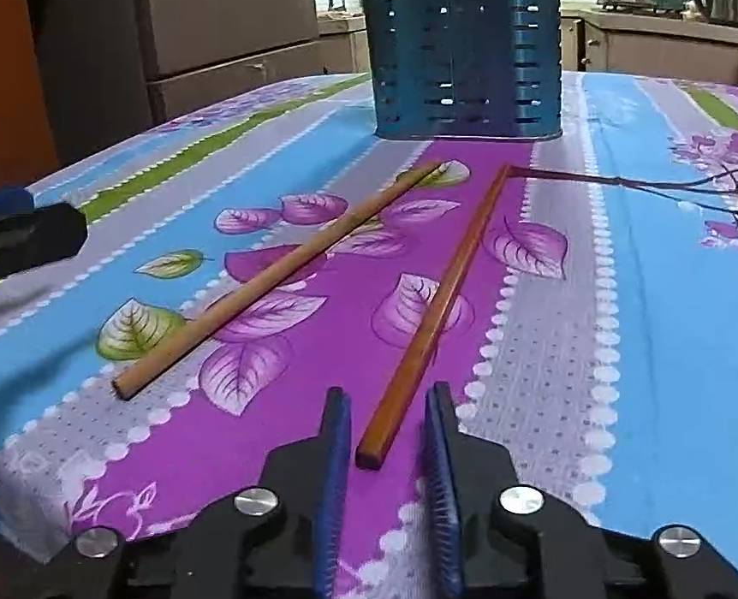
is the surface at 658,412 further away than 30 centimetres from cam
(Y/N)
N

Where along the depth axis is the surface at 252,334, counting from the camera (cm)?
Roughly 17.7 centimetres

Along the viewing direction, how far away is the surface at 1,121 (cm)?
Roughly 73.8 centimetres

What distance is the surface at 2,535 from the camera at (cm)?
Roughly 11.1 centimetres

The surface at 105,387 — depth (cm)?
Roughly 15.7 centimetres

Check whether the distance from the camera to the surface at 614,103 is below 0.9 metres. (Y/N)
Y

